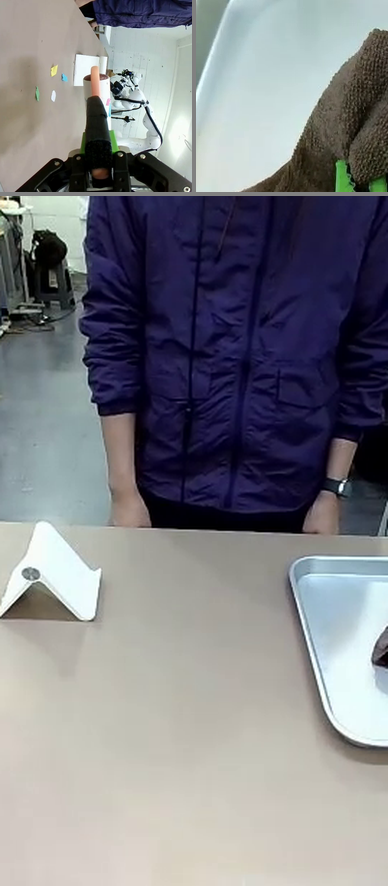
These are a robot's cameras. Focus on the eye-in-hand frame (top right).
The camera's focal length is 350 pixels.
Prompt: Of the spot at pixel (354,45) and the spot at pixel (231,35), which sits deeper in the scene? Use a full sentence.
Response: Given the spot at pixel (354,45) and the spot at pixel (231,35), the farther one from the lens is the spot at pixel (231,35).

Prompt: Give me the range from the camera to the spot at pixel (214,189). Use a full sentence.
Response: Looking through the camera, the spot at pixel (214,189) is about 9.4 inches away.

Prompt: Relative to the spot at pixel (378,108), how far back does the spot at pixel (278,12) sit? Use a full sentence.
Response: The spot at pixel (278,12) is farther from the camera than the spot at pixel (378,108) by 5.2 inches.

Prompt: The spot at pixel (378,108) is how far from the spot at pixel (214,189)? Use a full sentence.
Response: A string stretched from the spot at pixel (214,189) to the spot at pixel (378,108) would measure 6.3 inches.

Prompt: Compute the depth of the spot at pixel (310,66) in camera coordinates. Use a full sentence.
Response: The camera is separated from the spot at pixel (310,66) by 8.9 inches.

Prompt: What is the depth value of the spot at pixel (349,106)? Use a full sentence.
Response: The estimated depth of the spot at pixel (349,106) from the camera is 4.9 inches.

